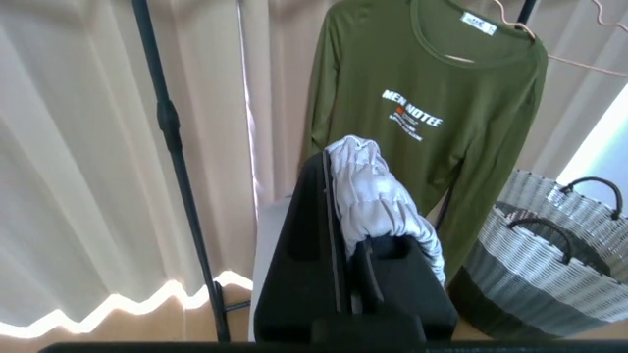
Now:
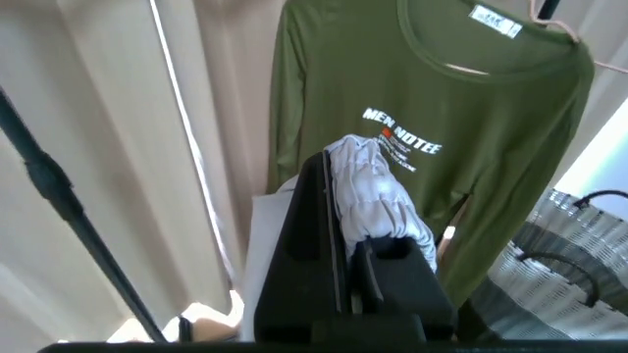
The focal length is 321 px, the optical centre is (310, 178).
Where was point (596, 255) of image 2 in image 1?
[580, 235]
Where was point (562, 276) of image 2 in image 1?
[543, 238]
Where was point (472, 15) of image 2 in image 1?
[462, 18]
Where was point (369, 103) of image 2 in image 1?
[387, 86]
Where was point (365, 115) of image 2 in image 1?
[384, 95]
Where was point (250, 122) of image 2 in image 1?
[292, 103]
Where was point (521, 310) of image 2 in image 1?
[511, 274]
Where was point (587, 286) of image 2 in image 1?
[562, 244]
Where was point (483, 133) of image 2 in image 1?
[472, 107]
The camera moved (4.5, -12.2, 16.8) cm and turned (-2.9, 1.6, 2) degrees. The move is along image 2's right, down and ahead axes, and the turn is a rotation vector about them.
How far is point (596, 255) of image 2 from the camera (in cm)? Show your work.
In image 1: (580, 235)
Lens distortion: small
Without the rotation = (580, 235) rotated by (2.9, -1.6, -2) degrees = (565, 208)
Shift in y = 208 - 255 = -47 px
Pixels from centre = 208 - 178 = 30 px
Depth = (focal length * move down - pixels from centre * move ahead) / shift = (321 * (-12.2) - 30 * 16.8) / (-47) = (-3916.2 - 504) / (-47) = -4420.2 / (-47) = 94.0 cm
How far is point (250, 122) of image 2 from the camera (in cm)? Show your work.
In image 1: (292, 103)
Lens distortion: small
Without the rotation = (292, 103) rotated by (2.9, -1.6, -2) degrees = (280, 86)
Shift in y = 86 - 122 = -36 px
Pixels from centre = 86 - 178 = -92 px
Depth = (focal length * move down - pixels from centre * move ahead) / shift = (321 * (-12.2) - (-92) * 16.8) / (-36) = (-3916.2 - (-1545.6)) / (-36) = -2370.6 / (-36) = 65.8 cm
